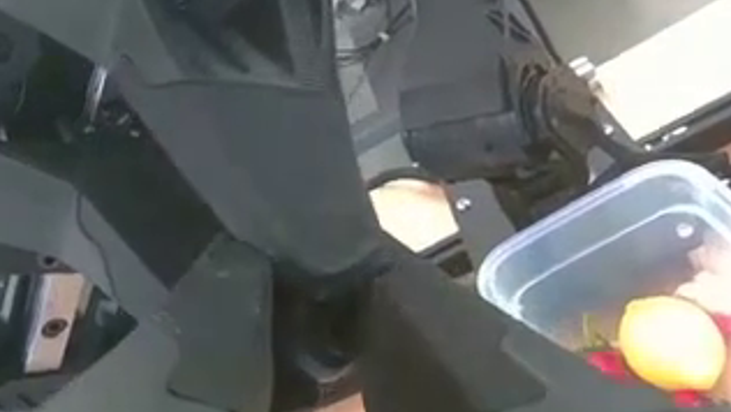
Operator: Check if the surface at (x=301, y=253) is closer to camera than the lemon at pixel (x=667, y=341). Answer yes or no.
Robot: Yes
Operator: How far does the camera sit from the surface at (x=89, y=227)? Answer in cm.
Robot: 12.1
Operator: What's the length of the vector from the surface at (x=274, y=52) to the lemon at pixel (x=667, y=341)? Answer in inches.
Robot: 12.9
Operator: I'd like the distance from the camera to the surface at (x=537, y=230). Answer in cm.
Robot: 41.0
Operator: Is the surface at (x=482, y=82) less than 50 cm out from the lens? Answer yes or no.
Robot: Yes
